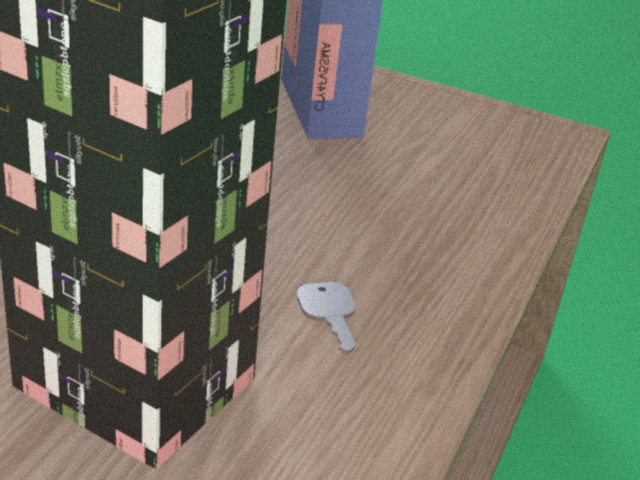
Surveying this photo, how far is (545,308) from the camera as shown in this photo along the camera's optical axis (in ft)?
2.504

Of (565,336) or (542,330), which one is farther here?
(565,336)

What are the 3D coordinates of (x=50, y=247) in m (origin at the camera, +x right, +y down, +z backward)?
(-0.098, 0.003, -0.360)

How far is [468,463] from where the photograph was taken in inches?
26.72

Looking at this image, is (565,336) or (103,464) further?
(565,336)

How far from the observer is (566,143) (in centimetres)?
66.2

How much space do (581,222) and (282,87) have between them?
0.237 metres

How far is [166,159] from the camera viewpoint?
0.312 meters

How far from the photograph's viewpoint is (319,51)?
0.596 m

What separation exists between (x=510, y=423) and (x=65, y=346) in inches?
16.51

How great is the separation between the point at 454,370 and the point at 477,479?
23.9 centimetres

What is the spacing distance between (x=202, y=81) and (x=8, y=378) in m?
0.181

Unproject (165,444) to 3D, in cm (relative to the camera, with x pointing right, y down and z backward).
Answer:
(-6.0, 8.0, -38.5)

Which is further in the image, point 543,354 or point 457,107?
point 543,354

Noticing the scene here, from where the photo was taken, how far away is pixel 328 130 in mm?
629

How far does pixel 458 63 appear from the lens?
1285 mm

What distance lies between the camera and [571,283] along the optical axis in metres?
0.890
